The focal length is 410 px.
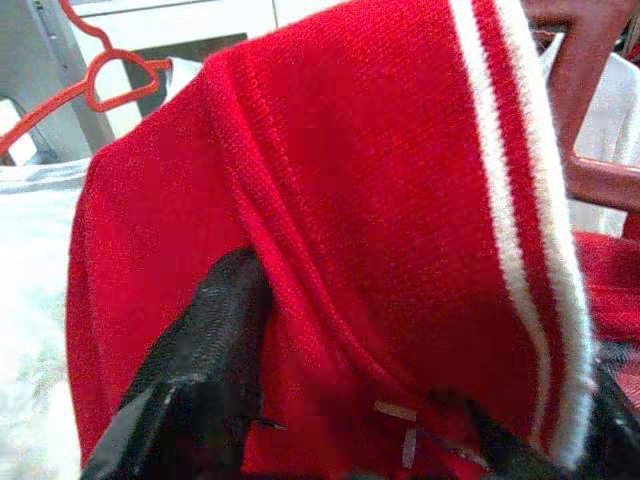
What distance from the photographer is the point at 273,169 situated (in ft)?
0.26

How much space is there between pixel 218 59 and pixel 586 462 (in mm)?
93

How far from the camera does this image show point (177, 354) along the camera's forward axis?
6.3 centimetres

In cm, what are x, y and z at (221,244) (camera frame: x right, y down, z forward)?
(-2.5, 0.1, 9.8)

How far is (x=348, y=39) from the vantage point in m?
0.07

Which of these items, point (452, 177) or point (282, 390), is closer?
point (452, 177)

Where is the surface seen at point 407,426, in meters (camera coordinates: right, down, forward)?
(0.020, 0.044, 0.095)

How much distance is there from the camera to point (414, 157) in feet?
0.21

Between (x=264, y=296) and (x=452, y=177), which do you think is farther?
(x=264, y=296)

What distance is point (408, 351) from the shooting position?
7.8 centimetres

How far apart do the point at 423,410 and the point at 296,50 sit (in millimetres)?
79

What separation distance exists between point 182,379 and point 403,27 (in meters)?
0.06

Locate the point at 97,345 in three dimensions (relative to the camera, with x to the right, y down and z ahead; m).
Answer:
(-0.065, 0.031, 0.117)

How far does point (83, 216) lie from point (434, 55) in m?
0.11

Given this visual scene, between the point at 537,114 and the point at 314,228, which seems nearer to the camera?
the point at 537,114

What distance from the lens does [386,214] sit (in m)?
0.07

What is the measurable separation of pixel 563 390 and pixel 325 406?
4.9cm

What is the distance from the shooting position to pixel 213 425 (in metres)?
0.06

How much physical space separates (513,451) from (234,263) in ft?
0.20

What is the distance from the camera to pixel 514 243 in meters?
0.06

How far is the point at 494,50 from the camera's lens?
5.9 cm
